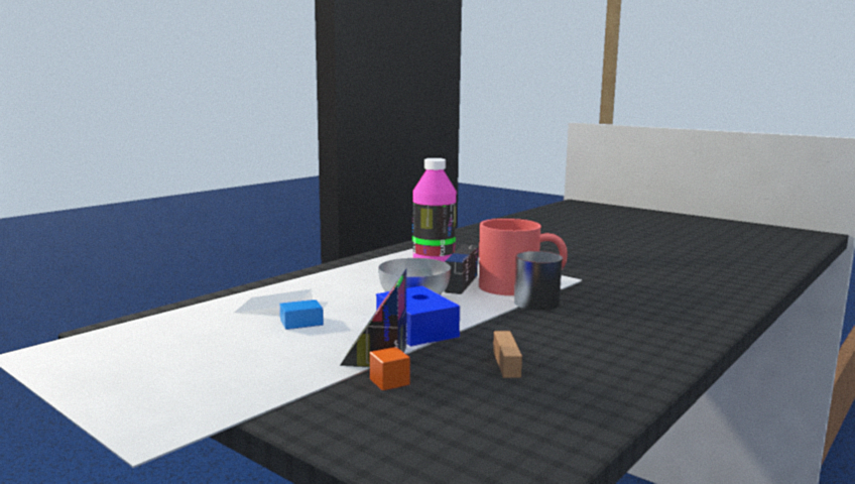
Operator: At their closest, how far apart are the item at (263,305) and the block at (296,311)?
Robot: 1.0 cm
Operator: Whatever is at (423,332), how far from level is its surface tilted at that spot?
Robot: 90 degrees
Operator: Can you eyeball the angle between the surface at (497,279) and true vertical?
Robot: 0 degrees
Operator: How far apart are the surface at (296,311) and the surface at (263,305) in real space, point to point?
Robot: 8.5 cm
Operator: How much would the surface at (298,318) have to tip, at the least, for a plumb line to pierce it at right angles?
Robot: 90 degrees
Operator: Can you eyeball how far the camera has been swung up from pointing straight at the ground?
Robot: 77 degrees
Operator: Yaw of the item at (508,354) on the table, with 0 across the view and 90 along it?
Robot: 87 degrees
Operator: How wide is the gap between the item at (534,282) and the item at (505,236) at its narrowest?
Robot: 0.5 cm
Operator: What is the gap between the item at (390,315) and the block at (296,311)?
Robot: 6.7 cm
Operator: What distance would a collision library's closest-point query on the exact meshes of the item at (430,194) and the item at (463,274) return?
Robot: 5.5 cm
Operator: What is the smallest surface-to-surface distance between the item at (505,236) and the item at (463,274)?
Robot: 1.1 cm
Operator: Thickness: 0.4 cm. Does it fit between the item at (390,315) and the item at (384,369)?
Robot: yes
